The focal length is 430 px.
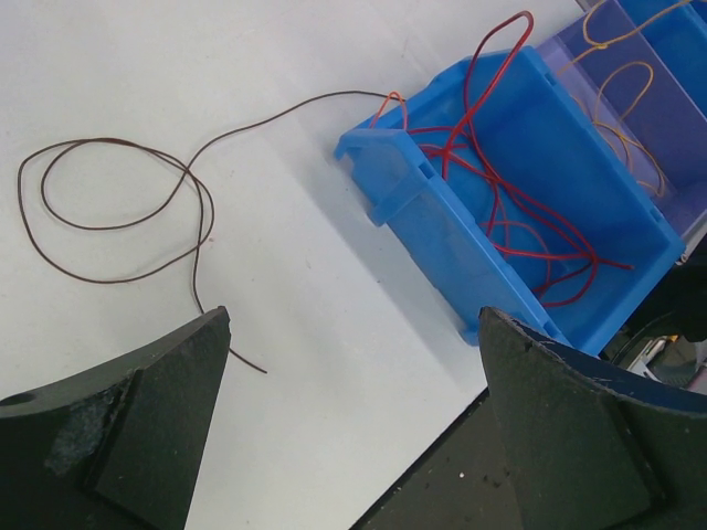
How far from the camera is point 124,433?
0.271 ft

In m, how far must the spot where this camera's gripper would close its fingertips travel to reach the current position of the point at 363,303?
0.226

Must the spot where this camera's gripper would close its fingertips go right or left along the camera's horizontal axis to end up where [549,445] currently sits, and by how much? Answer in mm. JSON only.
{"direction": "right", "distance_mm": 45}

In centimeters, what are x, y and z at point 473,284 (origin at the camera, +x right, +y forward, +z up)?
(9.0, 33.5, -1.2)

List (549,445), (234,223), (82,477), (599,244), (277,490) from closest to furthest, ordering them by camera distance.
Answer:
1. (82,477)
2. (549,445)
3. (277,490)
4. (234,223)
5. (599,244)

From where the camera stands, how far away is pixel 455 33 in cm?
46.4

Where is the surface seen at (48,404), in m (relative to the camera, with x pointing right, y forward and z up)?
(-0.051, 0.070, -0.022)

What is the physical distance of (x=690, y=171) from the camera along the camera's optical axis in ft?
1.547

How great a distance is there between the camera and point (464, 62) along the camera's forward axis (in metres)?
0.379

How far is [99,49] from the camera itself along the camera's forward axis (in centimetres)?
35.8

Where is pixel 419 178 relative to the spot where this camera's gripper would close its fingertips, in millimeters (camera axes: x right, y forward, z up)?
(44, 142, 78)

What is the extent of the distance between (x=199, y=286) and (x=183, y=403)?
246mm

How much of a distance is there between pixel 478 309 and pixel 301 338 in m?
0.149

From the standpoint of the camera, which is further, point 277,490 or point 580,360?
point 277,490

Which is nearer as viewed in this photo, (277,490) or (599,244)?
(277,490)

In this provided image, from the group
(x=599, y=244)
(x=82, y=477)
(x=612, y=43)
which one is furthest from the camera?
(x=612, y=43)

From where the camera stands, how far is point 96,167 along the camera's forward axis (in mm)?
338

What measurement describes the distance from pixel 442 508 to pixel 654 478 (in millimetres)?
337

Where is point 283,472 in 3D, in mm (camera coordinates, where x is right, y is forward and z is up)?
(-57, 330, -157)

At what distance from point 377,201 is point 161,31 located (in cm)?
24.1

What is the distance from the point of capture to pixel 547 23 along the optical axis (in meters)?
0.505

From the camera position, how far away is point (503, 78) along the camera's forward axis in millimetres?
361

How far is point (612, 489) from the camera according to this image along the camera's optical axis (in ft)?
0.239

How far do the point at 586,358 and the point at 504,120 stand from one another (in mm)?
336

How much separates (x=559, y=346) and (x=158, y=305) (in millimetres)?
301

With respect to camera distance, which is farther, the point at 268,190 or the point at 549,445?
the point at 268,190

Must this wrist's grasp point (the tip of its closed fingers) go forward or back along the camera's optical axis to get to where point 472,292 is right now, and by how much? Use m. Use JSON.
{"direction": "forward", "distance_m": 0.195}
